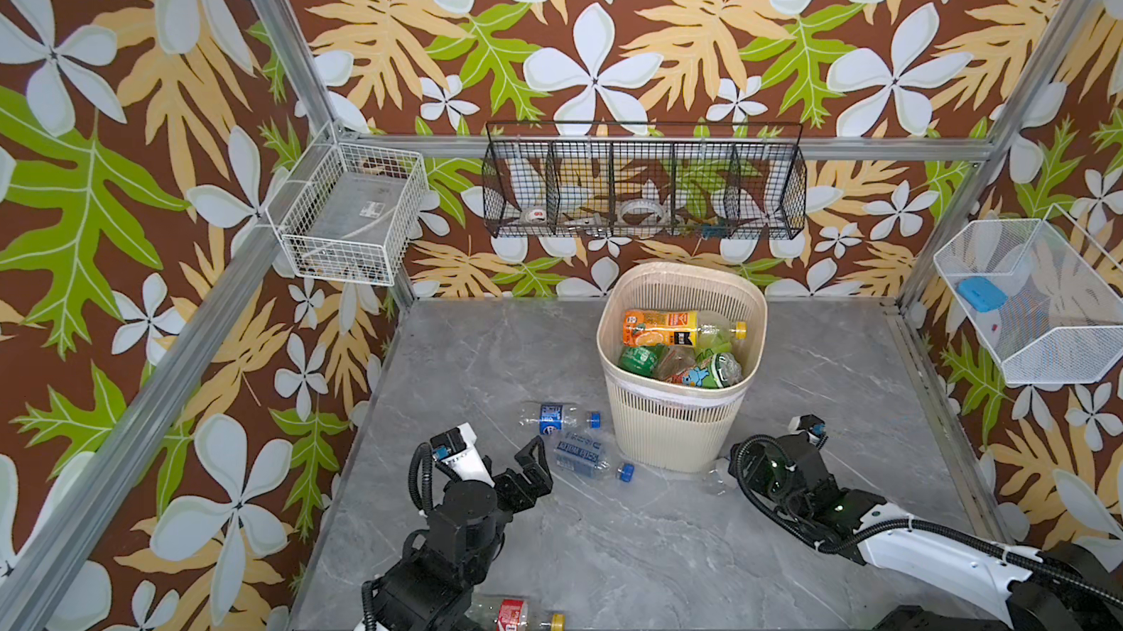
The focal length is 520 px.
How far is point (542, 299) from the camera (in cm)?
125.7
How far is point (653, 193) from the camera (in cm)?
101.1
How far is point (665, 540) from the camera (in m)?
0.881
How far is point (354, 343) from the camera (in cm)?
104.3
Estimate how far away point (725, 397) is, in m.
0.722
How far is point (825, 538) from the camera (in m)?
0.633
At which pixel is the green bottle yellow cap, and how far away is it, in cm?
(641, 359), 89.2 cm
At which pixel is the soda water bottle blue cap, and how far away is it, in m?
(581, 453), 0.920 m
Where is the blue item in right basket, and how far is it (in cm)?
(985, 296), 87.5 cm
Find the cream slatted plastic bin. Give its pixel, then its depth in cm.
(670, 438), 93.7 cm
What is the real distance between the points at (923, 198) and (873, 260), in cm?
16.9
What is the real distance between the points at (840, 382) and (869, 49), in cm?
60.5
